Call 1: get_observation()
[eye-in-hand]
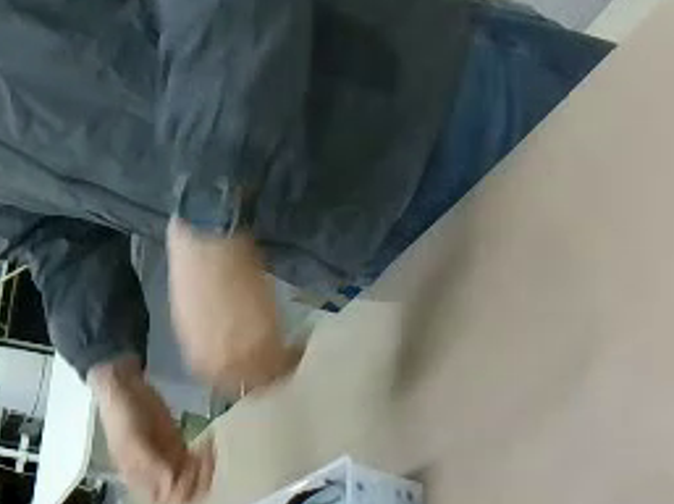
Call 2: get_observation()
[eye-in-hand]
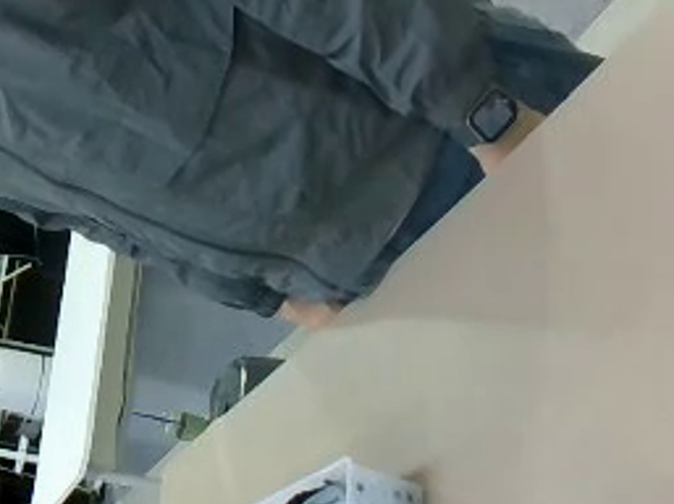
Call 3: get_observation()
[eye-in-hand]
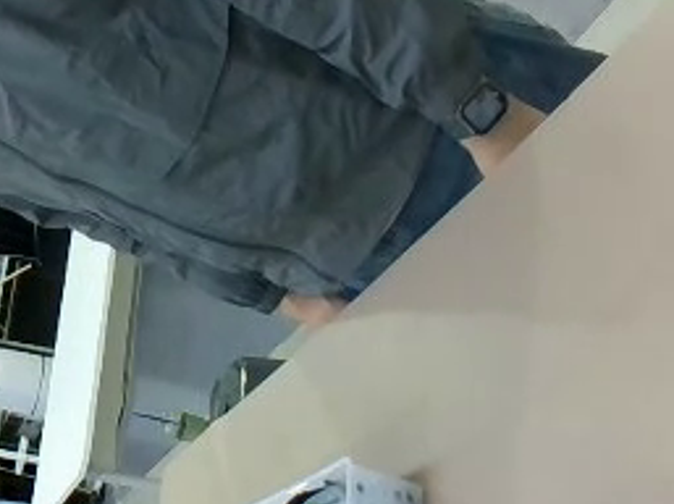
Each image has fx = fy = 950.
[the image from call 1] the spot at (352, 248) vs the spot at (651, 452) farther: The spot at (352, 248).
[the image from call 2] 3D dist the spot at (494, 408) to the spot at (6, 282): 585.4 cm.
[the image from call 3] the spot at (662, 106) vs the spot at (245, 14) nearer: The spot at (662, 106).
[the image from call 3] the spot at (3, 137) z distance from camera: 81.1 cm.
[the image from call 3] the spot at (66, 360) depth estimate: 238.7 cm.
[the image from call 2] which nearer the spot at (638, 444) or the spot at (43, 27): The spot at (638, 444).
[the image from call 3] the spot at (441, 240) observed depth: 81.3 cm.
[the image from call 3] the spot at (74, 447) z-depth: 209.0 cm.
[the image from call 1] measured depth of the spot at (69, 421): 219.0 cm.
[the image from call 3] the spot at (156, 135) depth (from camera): 80.1 cm.
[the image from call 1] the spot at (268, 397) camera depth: 107.4 cm.
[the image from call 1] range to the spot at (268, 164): 63.8 cm.
